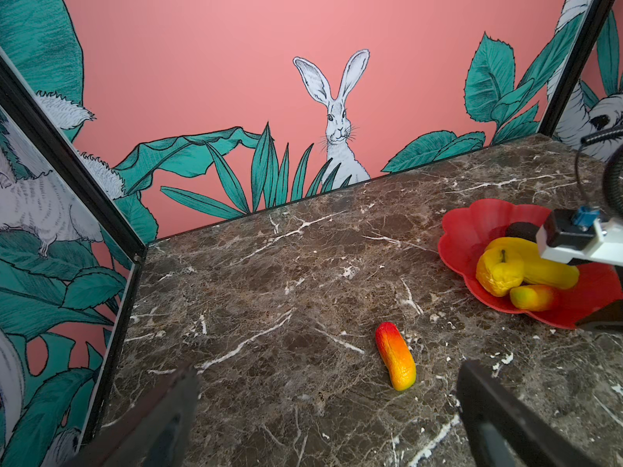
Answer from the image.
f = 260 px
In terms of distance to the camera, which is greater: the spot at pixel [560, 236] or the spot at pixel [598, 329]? That would be the spot at pixel [598, 329].
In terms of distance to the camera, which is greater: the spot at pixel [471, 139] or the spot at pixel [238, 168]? That would be the spot at pixel [471, 139].
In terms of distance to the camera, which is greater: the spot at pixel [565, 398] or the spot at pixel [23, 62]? That would be the spot at pixel [23, 62].
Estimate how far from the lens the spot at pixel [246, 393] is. About 376 mm from the camera.
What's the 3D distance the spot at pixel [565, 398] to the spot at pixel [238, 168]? Straight line: 661 mm.
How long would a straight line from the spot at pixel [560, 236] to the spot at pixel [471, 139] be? Straight line: 607 mm.
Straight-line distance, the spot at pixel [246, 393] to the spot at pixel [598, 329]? Best guess: 445 mm.
